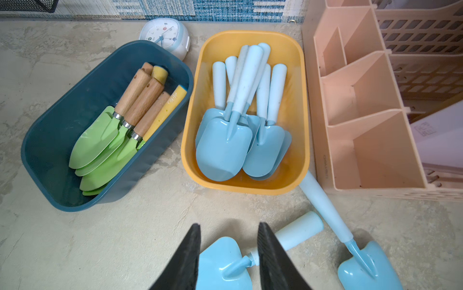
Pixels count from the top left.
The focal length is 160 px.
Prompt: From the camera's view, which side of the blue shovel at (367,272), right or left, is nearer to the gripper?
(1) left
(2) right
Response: 1

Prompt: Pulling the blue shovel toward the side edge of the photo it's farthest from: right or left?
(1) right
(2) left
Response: 2

